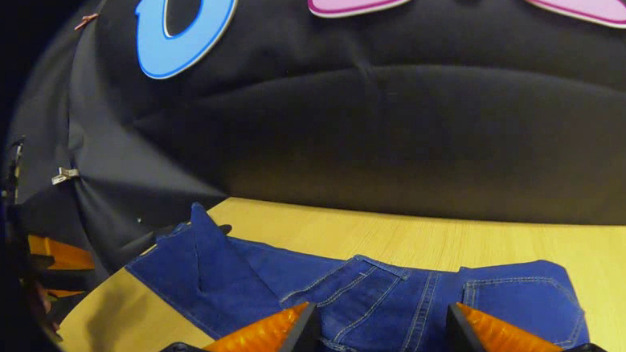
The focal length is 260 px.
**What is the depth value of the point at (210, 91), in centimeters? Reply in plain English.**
The estimated depth of the point at (210, 91) from the camera is 37.4cm.

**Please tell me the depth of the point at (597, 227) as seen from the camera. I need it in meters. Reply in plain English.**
The range from the camera to the point at (597, 227) is 0.190m.

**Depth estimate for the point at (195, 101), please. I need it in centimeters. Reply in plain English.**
The range from the camera to the point at (195, 101) is 40.4cm.

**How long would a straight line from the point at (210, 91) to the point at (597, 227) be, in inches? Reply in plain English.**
As the crow flies, the point at (210, 91) to the point at (597, 227) is 25.3in.

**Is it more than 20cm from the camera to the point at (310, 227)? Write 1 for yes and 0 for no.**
1

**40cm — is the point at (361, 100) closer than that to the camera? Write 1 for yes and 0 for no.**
1

